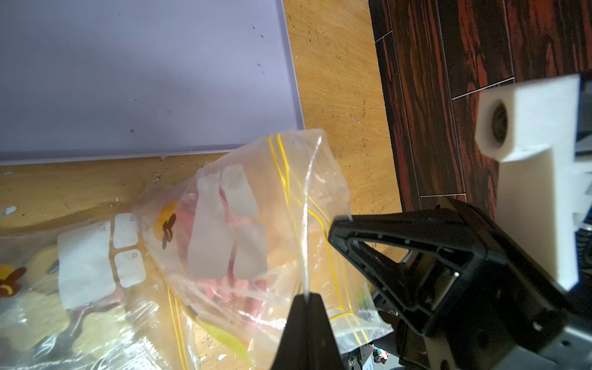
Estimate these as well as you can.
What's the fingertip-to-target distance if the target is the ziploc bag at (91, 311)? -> 16.7 cm
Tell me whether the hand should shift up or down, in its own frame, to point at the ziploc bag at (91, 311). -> down
